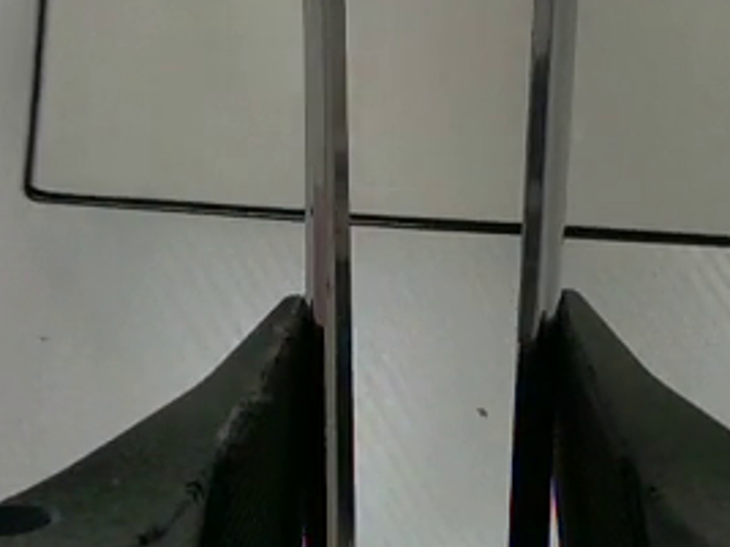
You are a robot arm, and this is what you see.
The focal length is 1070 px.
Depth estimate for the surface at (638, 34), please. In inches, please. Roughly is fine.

12 inches

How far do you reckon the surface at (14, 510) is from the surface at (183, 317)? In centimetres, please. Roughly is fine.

25 centimetres

